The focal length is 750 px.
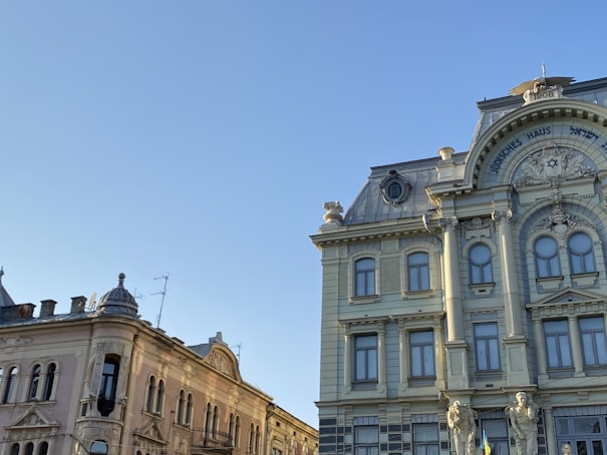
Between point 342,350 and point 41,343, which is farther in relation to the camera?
point 41,343

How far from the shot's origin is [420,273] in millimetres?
33060

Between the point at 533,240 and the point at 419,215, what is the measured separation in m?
5.06

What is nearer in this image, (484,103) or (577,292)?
(577,292)

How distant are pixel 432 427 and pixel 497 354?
390 centimetres

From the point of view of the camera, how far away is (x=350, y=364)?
105 feet

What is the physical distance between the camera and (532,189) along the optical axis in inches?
1269

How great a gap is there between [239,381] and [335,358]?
20.7 metres

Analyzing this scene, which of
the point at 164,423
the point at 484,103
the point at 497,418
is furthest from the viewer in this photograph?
the point at 164,423

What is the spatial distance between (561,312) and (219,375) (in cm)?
2601

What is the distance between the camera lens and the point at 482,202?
3261 cm

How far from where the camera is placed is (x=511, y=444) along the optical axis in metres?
28.3

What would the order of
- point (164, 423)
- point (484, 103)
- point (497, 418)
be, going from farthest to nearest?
point (164, 423), point (484, 103), point (497, 418)

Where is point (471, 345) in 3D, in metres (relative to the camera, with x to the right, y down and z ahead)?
(6.82, 4.79, 30.35)

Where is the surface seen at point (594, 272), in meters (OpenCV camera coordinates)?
(11.83, 1.81, 30.18)

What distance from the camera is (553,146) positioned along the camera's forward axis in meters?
32.5

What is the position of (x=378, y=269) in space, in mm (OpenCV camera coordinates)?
(3395, 1872, 33627)

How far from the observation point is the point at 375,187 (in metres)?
37.1

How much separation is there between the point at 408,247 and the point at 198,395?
1992cm

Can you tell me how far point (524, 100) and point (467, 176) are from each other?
4.77 meters

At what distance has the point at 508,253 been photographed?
31129 millimetres

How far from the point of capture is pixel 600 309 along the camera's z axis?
2935 centimetres
